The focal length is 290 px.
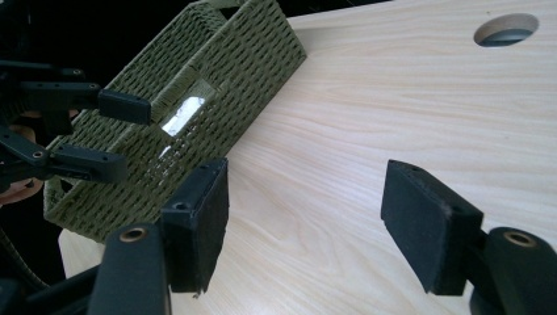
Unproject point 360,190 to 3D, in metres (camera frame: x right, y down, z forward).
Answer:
(0.075, 0.031, 0.259)

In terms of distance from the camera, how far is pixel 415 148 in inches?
10.00

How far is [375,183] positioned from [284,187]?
9.8 cm

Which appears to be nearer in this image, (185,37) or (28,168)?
(28,168)

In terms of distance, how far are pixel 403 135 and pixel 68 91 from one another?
0.945 ft

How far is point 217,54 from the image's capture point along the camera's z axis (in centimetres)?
36.0

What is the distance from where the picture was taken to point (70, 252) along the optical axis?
0.491 metres

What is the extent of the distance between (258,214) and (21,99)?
8.71 inches

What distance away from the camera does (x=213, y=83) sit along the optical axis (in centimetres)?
36.5

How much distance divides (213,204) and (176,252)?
0.058 ft

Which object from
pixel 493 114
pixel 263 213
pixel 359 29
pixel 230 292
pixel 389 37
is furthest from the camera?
pixel 359 29

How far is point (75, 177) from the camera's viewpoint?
0.621 feet

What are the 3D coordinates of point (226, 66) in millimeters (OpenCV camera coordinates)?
(-67, -119, 371)

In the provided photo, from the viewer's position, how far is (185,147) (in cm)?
36.5

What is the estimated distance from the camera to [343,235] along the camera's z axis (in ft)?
0.797

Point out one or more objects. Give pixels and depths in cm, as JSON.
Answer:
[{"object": "basket", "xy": [217, 72], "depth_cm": 36.6}]

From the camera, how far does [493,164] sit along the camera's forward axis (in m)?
0.212

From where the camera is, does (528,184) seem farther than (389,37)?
No
